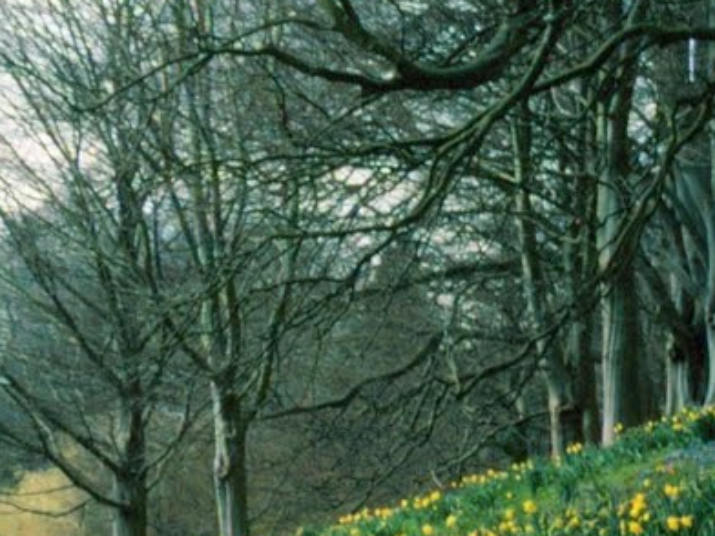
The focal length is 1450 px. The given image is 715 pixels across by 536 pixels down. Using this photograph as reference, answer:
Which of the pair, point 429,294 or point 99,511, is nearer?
point 429,294

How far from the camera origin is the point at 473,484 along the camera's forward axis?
12767 mm

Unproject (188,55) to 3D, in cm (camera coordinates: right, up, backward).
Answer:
(-89, 112, -766)

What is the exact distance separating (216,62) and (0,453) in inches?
376

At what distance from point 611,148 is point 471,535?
5963 mm

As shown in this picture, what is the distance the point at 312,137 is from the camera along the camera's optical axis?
9.63m

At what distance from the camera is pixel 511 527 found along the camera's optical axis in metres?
7.95

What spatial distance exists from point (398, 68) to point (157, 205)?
11111 millimetres

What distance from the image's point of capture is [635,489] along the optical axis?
8.77m

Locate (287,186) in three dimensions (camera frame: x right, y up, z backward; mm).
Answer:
(-492, 560, -10125)

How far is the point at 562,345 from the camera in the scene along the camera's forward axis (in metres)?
18.6

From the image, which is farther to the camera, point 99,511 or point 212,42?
point 99,511

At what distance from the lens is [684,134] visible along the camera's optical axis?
8.66 metres

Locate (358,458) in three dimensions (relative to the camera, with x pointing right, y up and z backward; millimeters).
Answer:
(12, -3153, -24021)

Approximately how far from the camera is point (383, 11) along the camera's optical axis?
14034 mm

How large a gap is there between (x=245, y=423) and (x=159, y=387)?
459cm

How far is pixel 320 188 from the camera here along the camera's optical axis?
11160mm

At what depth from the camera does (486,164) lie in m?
17.4

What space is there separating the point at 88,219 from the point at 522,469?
8.15 metres

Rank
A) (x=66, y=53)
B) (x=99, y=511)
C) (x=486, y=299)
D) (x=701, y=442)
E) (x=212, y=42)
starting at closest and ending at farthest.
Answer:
(x=212, y=42), (x=701, y=442), (x=66, y=53), (x=486, y=299), (x=99, y=511)

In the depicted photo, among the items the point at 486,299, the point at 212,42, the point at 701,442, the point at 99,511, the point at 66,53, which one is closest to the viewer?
the point at 212,42

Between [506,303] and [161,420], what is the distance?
895 centimetres

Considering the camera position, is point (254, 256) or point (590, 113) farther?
point (590, 113)
